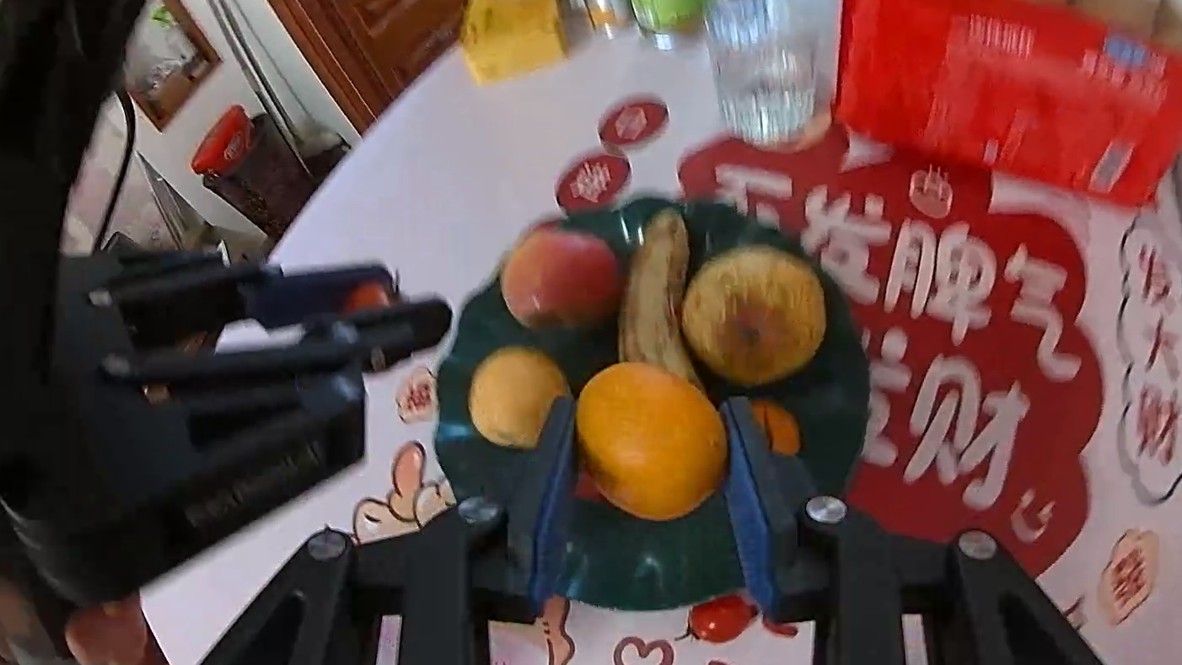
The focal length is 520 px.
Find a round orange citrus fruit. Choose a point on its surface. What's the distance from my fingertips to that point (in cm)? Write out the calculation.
Where the fingertips would meet: pixel (654, 419), depth ~ 12.9 cm
Round orange citrus fruit: pixel (649, 437), depth ~ 9.8 cm
Forward = object depth - fingertip depth = 9.8 - 12.9 = -3.1 cm
Right of the fingertips ~ -0.1 cm
Down from the fingertips ~ -0.5 cm
Distance = sqrt(forward**2 + right**2 + down**2) = sqrt((-3.1)**2 + (-0.1)**2 + (-0.5)**2) = 3.1 cm
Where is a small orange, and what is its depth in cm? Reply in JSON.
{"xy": [781, 426], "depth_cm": 22.7}
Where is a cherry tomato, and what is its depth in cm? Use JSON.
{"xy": [720, 619], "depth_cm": 19.7}
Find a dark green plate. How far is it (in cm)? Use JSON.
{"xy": [626, 562], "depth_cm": 22.5}
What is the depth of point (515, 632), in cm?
22.5
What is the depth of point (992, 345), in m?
0.258
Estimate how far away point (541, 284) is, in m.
0.268
